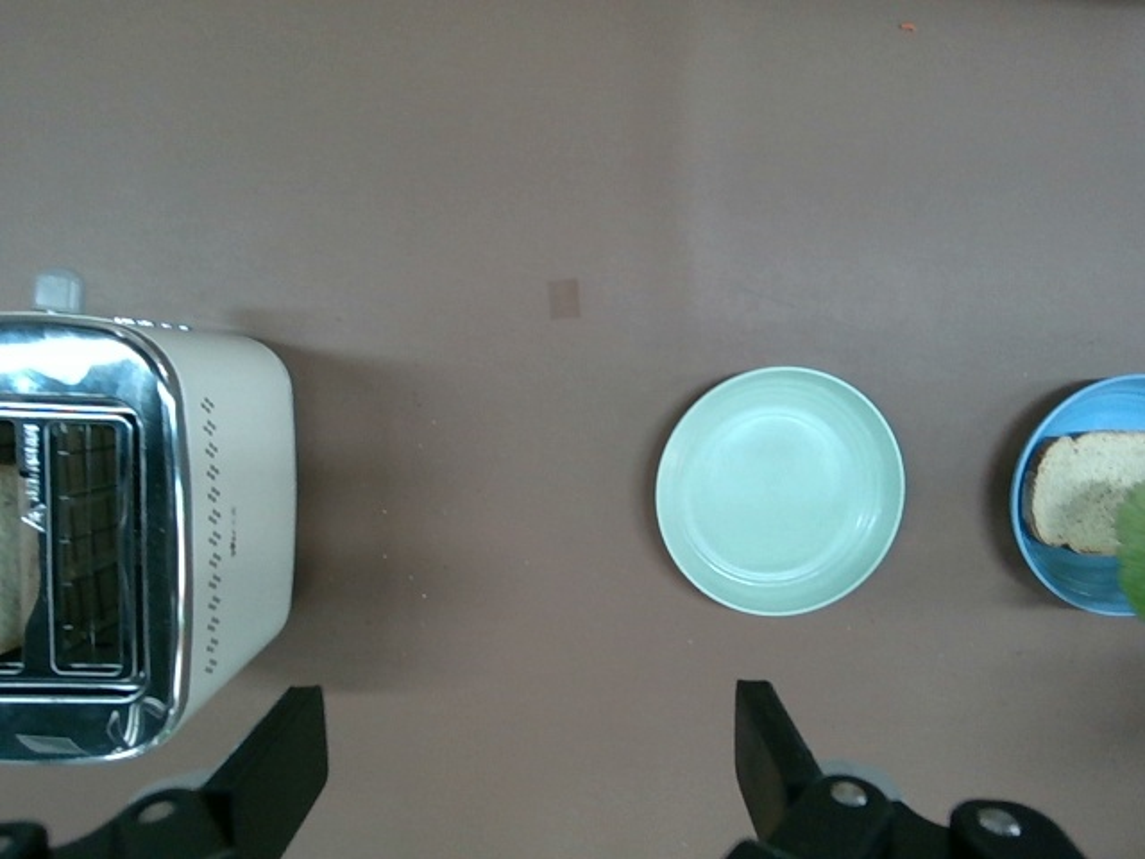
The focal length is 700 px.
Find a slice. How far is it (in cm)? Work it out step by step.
Location: (1079, 478)
Opposite edges: (1084, 433), (1084, 552)
Size in pixels = 552 − 433 = 119 px
Actual size ≈ 9.6 cm
Depth = focal length × actual size ÷ size in pixels = 700 × 9.6 ÷ 119 = 56.5 cm
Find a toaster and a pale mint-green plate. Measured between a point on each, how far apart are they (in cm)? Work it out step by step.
Toaster: at (149, 430), depth ≈ 36.6 cm
Pale mint-green plate: at (780, 482), depth ≈ 55.9 cm
Offset across the image ≈ 39.4 cm
Depth offset = 55.9 − 36.6 = 19.3 cm
Straight-line distance = √(offset across the image² + depth offset²) = √(39.4² + 19.3²) = 43.9 cm
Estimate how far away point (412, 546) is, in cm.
56.2
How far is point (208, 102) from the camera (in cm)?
52.4
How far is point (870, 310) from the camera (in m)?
0.557
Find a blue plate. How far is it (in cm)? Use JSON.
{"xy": [1111, 403], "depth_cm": 56.1}
